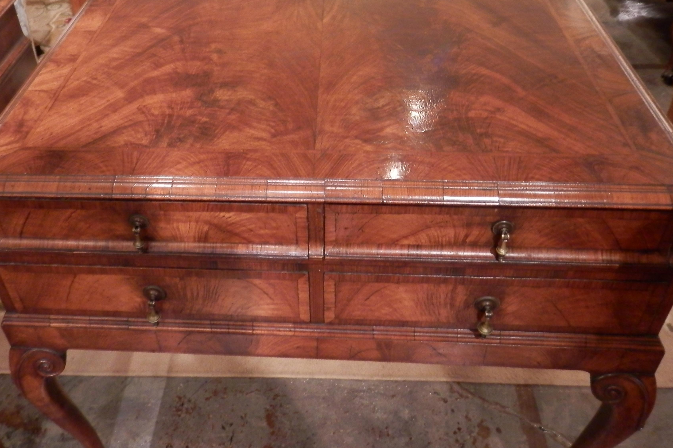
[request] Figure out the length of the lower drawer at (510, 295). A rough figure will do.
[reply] 474 mm.
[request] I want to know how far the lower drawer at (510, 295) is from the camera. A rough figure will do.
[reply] 1168 mm.
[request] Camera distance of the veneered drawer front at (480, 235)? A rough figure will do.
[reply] 1116 mm.
